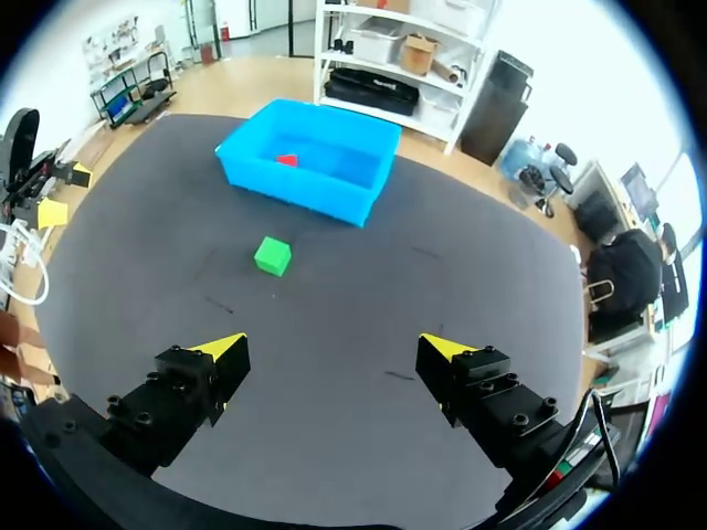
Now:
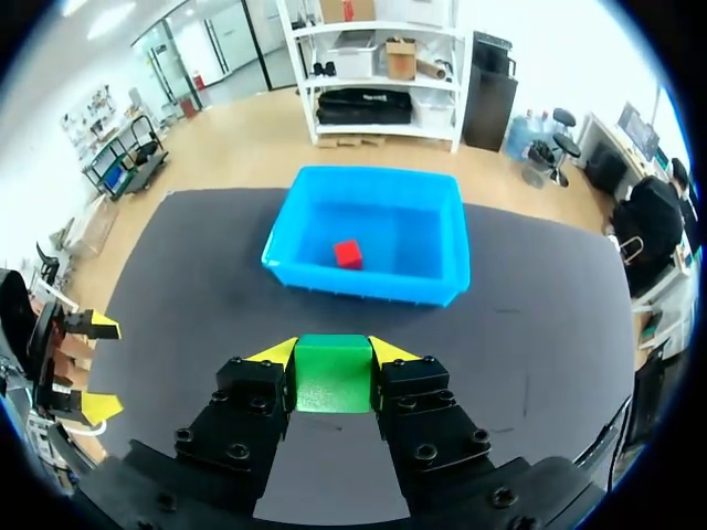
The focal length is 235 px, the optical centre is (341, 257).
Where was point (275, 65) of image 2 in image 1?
[303, 35]
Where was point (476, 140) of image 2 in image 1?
[472, 149]
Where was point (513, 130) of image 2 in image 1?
[511, 150]
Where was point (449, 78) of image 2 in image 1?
[460, 84]
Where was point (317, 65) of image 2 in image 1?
[338, 41]
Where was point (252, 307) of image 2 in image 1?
[199, 198]
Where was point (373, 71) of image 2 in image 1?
[389, 59]
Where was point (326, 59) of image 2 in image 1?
[348, 37]
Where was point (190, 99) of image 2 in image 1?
[211, 48]
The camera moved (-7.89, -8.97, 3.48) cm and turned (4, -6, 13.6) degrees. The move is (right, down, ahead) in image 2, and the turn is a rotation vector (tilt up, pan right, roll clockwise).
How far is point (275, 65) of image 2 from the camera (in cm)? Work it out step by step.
In image 1: (303, 35)
Lens distortion: too large to triangulate
Depth ≈ 235.3 cm
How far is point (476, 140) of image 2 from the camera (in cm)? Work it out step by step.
In image 1: (472, 149)
Lens distortion: too large to triangulate
Depth ≈ 144.7 cm
